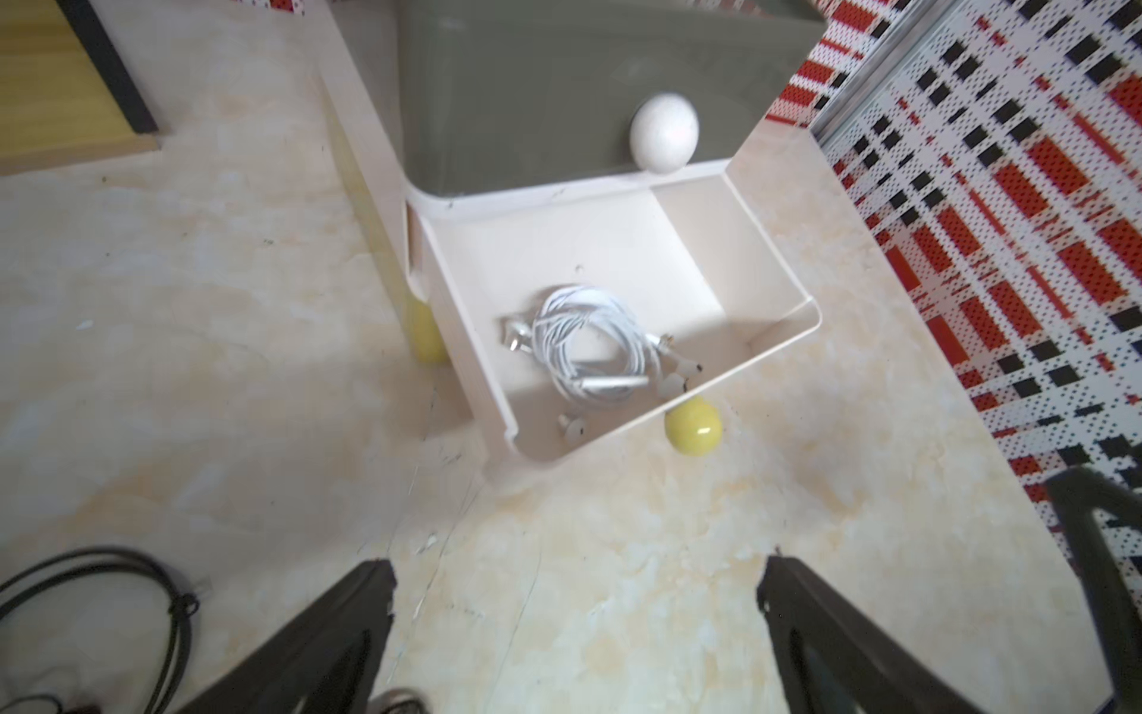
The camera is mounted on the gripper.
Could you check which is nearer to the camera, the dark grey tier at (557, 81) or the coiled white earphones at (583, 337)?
dark grey tier
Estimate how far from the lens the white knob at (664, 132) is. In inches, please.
6.4
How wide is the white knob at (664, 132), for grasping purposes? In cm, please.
2.9
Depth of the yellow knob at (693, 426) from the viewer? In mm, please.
195
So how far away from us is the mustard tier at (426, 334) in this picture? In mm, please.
238
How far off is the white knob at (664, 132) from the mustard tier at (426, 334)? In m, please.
0.163
